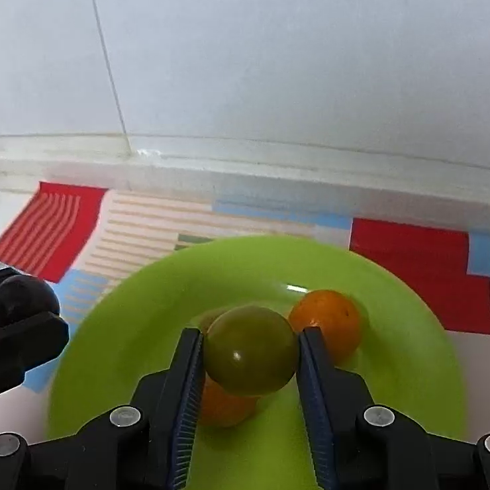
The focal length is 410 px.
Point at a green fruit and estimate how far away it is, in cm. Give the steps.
Pixel: (249, 346)
Opposite edges: (203, 350), (298, 350)
Span in pixels = 298 - 203 = 95 px
Real span ≈ 2.6 cm
Distance = focal length · real span / span in pixels = 410 · 2.6 / 95 = 11.2 cm
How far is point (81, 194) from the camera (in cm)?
34.2
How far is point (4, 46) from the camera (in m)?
0.29
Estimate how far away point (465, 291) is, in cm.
24.3
